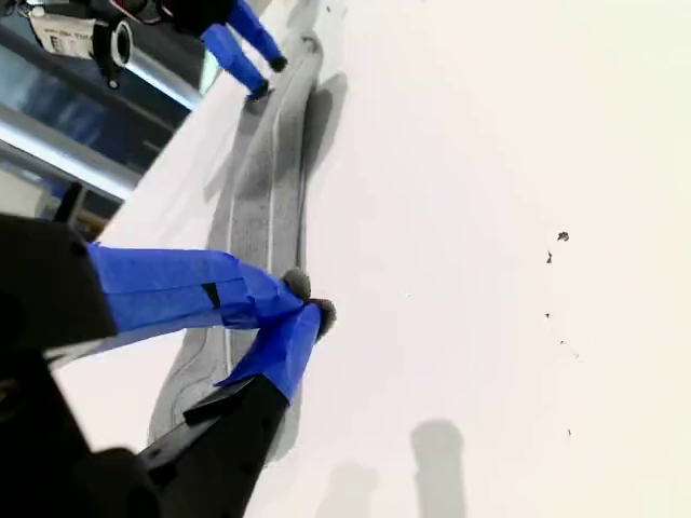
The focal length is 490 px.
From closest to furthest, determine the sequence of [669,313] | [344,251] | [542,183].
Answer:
1. [669,313]
2. [542,183]
3. [344,251]

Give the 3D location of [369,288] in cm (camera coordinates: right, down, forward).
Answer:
(1.0, 1.5, 24.7)

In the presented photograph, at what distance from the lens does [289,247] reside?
1.035ft

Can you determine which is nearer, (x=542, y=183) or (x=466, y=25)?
(x=542, y=183)

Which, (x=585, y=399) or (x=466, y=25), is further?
(x=466, y=25)

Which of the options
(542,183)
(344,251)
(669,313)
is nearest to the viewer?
(669,313)

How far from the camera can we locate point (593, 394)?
0.151 m

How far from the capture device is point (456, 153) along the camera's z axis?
0.817ft

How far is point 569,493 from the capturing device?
0.143 m

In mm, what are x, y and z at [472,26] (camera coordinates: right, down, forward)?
(72, -136, 288)

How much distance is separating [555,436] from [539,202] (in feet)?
0.299

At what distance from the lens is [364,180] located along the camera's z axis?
29.9 centimetres

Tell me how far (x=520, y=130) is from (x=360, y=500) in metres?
0.173

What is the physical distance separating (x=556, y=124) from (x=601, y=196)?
0.152 feet

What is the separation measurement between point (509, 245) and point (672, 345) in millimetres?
70

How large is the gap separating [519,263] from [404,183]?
0.096m

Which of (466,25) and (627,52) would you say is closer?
(627,52)

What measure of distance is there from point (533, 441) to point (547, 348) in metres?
0.031

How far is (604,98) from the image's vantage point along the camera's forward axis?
0.647 feet

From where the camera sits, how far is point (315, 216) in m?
0.319

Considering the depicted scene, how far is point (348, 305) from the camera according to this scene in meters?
0.253

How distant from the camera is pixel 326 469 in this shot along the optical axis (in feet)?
0.696

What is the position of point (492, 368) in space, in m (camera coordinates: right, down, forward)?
(0.052, 0.040, 0.178)
